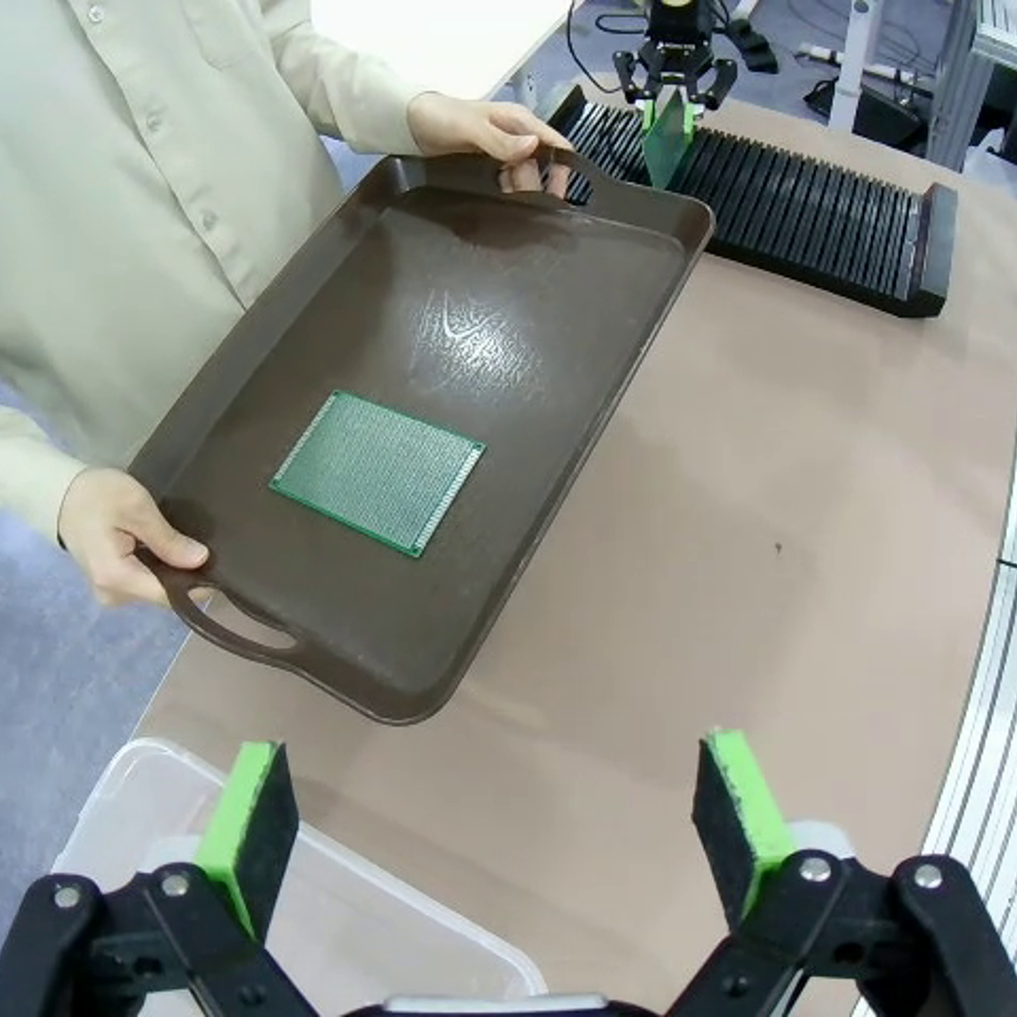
Can the hand, opened 10 centimeters, get around the flat PCB at (378, 469)? Reply YES or NO. YES
Which one is farther, camera-wise: the rack or the tub? the rack
I want to know how far the rack at (812, 215) is from the tub at (365, 933). In centimetres, please. Roughly is fine. 77 centimeters
